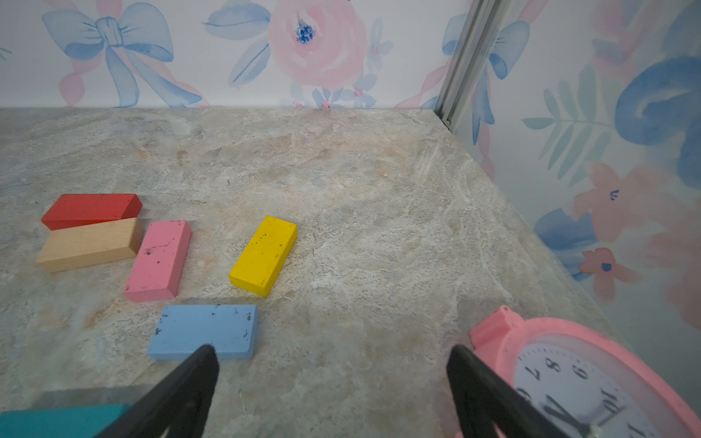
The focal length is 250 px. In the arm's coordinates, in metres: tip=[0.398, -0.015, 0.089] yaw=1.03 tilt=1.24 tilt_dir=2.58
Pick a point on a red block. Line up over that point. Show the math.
Red block: at (76, 210)
Going straight down, the gripper lands at: (327, 401)
Offset right in the picture ≈ -0.218 m
Offset up in the picture ≈ 0.116 m
Picture right, in the arm's axes = (cos(yaw), sin(yaw)) = (cos(1.03), sin(1.03)) = (0.515, 0.857)
Picture up, in the arm's axes = (-sin(yaw), cos(yaw)) = (-0.857, 0.515)
Move = offset right × picture right + offset up × picture up = -0.218 × (0.515, 0.857) + 0.116 × (-0.857, 0.515) = (-0.212, -0.127) m
New position = tip + move = (0.398, -0.015) + (-0.212, -0.127) = (0.186, -0.142) m
Distance to move = √((-0.212)² + (-0.127)²) = 0.247 m
Lined up before moving (within 0.02 m)? 0.247 ≥ 0.02, so no
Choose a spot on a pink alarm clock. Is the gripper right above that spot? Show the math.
Pink alarm clock: at (592, 388)
Going straight down, the gripper lands at: (327, 401)
Offset right in the picture ≈ 0.152 m
Offset up in the picture ≈ 0.005 m
Picture right, in the arm's axes = (cos(yaw), sin(yaw)) = (cos(1.03), sin(1.03)) = (0.515, 0.857)
Picture up, in the arm's axes = (-sin(yaw), cos(yaw)) = (-0.857, 0.515)
Move = offset right × picture right + offset up × picture up = 0.152 × (0.515, 0.857) + 0.005 × (-0.857, 0.515) = (0.074, 0.133) m
New position = tip + move = (0.398, -0.015) + (0.074, 0.133) = (0.472, 0.118) m
Distance to move = √(0.074² + 0.133²) = 0.152 m
Lined up (within 0.02 m)? 0.152 ≥ 0.02, so no
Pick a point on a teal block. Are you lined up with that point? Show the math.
Teal block: at (71, 422)
Going straight down, the gripper lands at: (327, 401)
Offset right in the picture ≈ -0.130 m
Offset up in the picture ≈ -0.015 m
Picture right, in the arm's axes = (cos(yaw), sin(yaw)) = (cos(1.03), sin(1.03)) = (0.515, 0.857)
Picture up, in the arm's axes = (-sin(yaw), cos(yaw)) = (-0.857, 0.515)
Move = offset right × picture right + offset up × picture up = -0.130 × (0.515, 0.857) + (-0.015) × (-0.857, 0.515) = (-0.054, -0.119) m
New position = tip + move = (0.398, -0.015) + (-0.054, -0.119) = (0.344, -0.134) m
Distance to move = √((-0.054)² + (-0.119)²) = 0.131 m
Lined up (within 0.02 m)? 0.131 ≥ 0.02, so no
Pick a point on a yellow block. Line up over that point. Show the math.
Yellow block: at (254, 272)
Going straight down, the gripper lands at: (327, 401)
Offset right in the picture ≈ -0.058 m
Offset up in the picture ≈ 0.070 m
Picture right, in the arm's axes = (cos(yaw), sin(yaw)) = (cos(1.03), sin(1.03)) = (0.515, 0.857)
Picture up, in the arm's axes = (-sin(yaw), cos(yaw)) = (-0.857, 0.515)
Move = offset right × picture right + offset up × picture up = -0.058 × (0.515, 0.857) + 0.070 × (-0.857, 0.515) = (-0.090, -0.014) m
New position = tip + move = (0.398, -0.015) + (-0.090, -0.014) = (0.308, -0.029) m
Distance to move = √((-0.090)² + (-0.014)²) = 0.091 m
Lined up before moving (within 0.02 m)? 0.091 ≥ 0.02, so no
